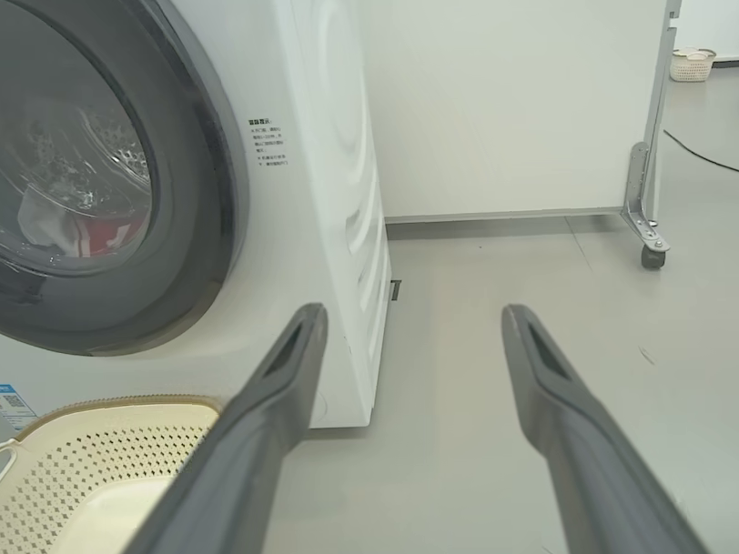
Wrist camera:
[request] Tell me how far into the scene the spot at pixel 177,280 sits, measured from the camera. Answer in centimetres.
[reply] approx. 48.6 cm
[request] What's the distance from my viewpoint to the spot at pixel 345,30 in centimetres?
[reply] approx. 62.9 cm
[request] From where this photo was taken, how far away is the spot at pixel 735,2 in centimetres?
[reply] approx. 246.5 cm
